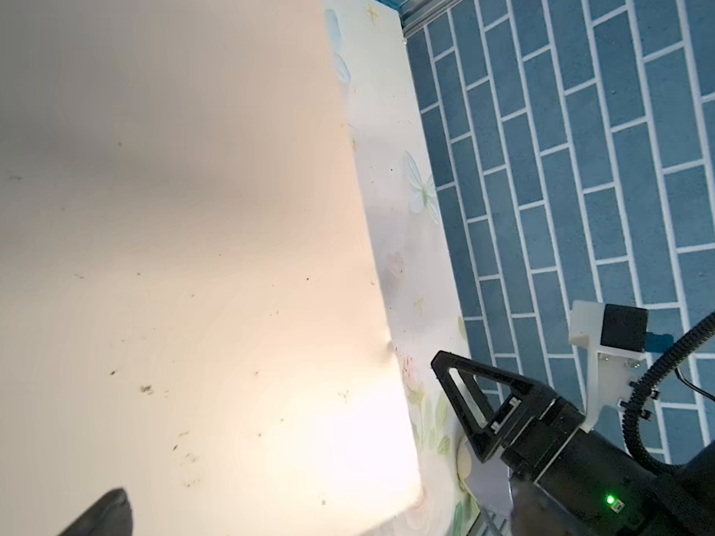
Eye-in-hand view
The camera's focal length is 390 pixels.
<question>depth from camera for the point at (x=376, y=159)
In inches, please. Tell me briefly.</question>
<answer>19.9 inches from the camera.</answer>
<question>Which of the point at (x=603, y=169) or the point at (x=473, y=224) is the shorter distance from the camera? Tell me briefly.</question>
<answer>The point at (x=603, y=169).</answer>
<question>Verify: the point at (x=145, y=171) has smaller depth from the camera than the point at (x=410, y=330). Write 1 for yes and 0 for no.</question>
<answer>1</answer>
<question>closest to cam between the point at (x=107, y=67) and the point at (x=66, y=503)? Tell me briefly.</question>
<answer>Should be the point at (x=66, y=503).</answer>
